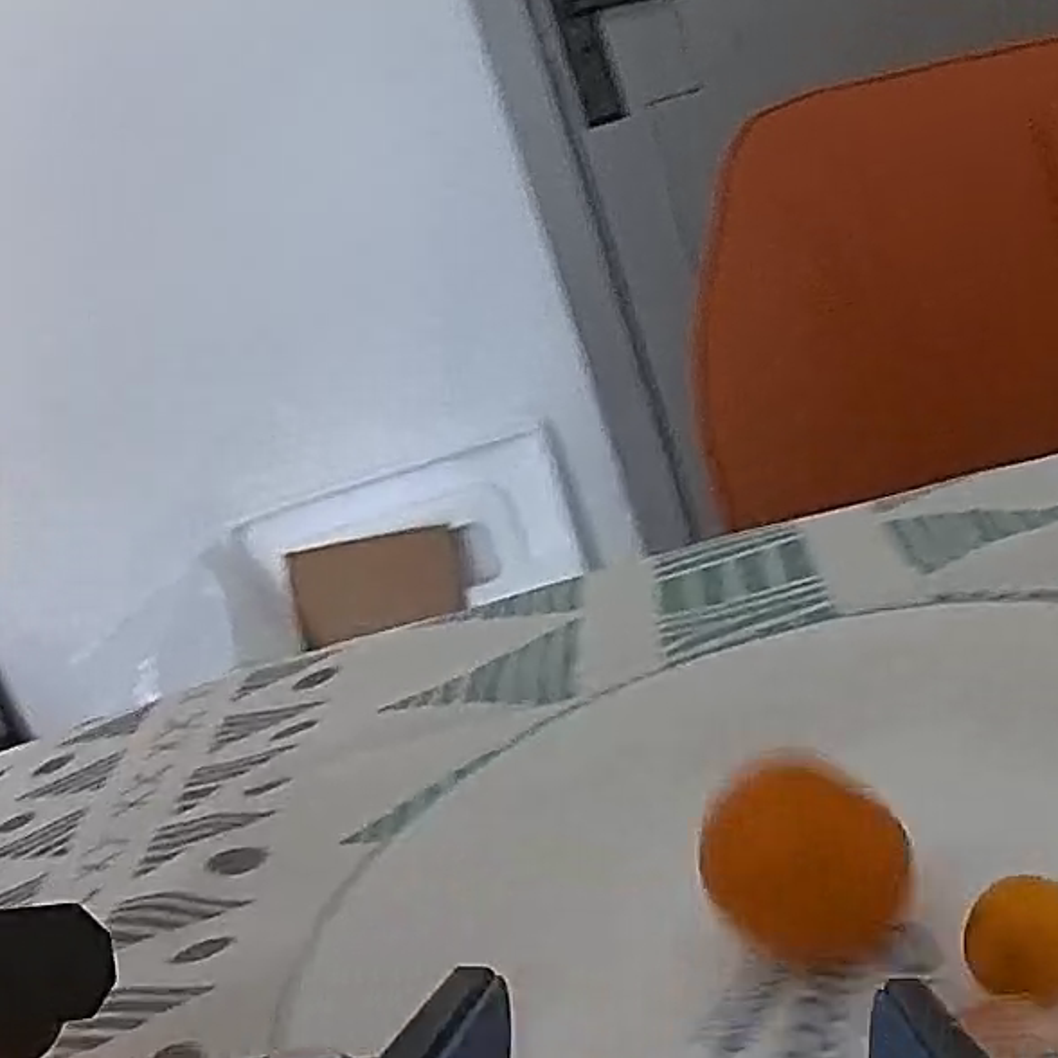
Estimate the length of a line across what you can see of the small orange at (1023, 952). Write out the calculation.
True size ~ 2.1 cm
Opposite edges: (1016, 994), (1037, 877)
Size in the image = sqrt((1037 - 1016)**2 + (994 - 877)**2) = 119 px
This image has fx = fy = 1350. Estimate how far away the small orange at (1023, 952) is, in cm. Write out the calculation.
Depth = focal length * true size / size in the image = 1350 * 2.1 / 119 = 23.8 cm
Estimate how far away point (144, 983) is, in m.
0.34
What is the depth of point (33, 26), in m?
1.48
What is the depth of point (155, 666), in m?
1.66
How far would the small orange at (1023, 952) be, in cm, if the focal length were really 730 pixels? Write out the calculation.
Depth = focal length * true size / size in the image = 730 * 2.1 / 119 = 12.9 cm
